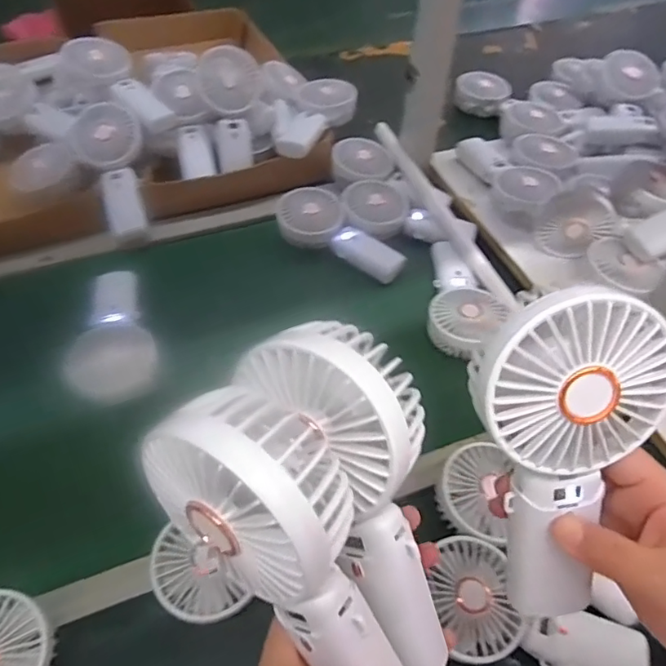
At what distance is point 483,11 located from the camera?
229.4 cm

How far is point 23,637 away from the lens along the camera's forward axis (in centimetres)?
39.7

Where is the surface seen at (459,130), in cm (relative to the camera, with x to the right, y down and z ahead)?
(22.5, -36.0, 94.6)

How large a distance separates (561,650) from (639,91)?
0.771 m

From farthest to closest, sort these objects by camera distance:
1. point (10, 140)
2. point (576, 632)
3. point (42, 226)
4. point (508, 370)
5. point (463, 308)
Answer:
point (10, 140) → point (42, 226) → point (463, 308) → point (576, 632) → point (508, 370)

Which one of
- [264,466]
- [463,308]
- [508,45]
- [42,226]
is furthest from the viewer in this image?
[508,45]

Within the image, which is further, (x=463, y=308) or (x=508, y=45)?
(x=508, y=45)

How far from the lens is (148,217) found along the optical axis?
710 mm

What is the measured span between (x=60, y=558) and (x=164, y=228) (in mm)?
603

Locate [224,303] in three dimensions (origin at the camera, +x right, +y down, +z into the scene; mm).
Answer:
(-142, -39, 694)

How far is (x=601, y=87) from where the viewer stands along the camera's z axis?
0.827 m

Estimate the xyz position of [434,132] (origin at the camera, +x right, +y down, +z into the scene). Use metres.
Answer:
(0.142, -0.280, 0.745)

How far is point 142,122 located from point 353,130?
0.470 meters

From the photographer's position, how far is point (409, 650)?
251 mm

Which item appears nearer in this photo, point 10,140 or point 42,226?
point 42,226

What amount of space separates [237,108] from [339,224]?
8.95 inches

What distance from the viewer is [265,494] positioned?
182 mm

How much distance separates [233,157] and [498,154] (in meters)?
0.371

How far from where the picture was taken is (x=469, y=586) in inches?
16.29

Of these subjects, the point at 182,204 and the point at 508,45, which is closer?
the point at 182,204

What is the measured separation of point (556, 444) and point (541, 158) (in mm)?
595

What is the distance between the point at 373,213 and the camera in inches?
28.17

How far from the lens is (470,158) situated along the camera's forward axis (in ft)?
2.536
